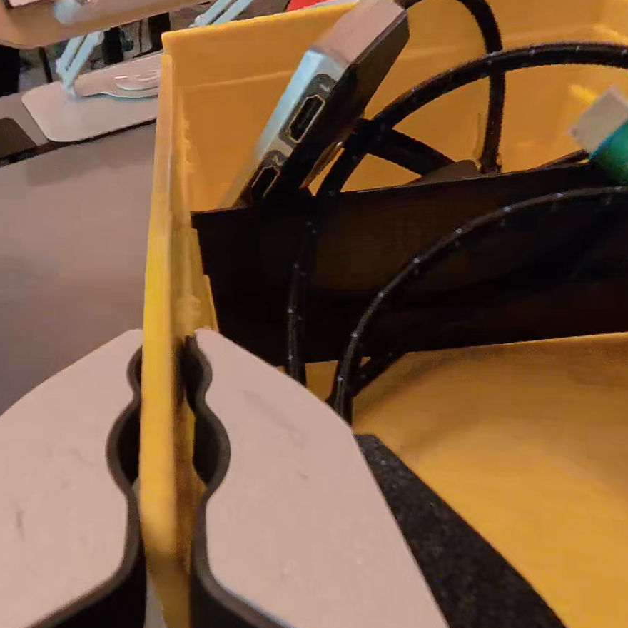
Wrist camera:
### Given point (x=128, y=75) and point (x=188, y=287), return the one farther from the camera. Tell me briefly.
Point (x=128, y=75) is more distant.

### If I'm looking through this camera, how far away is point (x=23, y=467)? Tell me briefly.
7.7 centimeters from the camera.

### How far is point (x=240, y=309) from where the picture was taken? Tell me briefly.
That's 21.6 centimeters.

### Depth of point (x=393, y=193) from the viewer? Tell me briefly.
I'd say 20.2 centimeters.

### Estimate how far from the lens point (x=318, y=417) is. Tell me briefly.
Somewhere near 10.0 centimeters.

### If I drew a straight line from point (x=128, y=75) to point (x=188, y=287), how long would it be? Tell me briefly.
I get 47.6 centimeters.

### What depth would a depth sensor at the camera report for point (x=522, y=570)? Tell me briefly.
It's 18.5 centimeters away.

